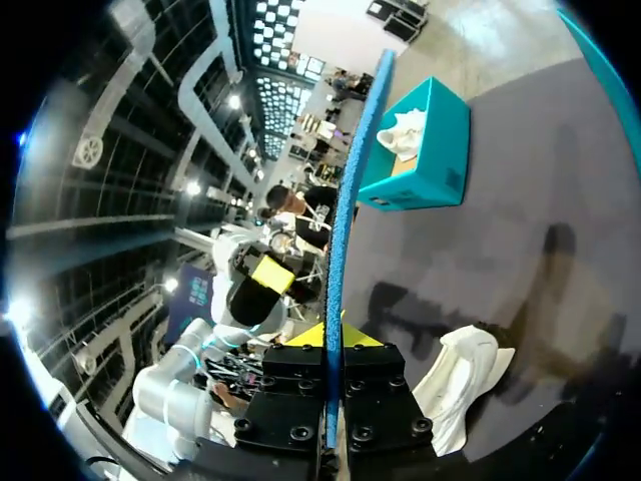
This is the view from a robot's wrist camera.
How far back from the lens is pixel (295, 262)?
~266.2 centimeters
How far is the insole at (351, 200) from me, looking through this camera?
~7.9 centimeters
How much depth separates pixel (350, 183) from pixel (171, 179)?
~449.7 centimeters
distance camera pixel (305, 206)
~164.2 centimeters
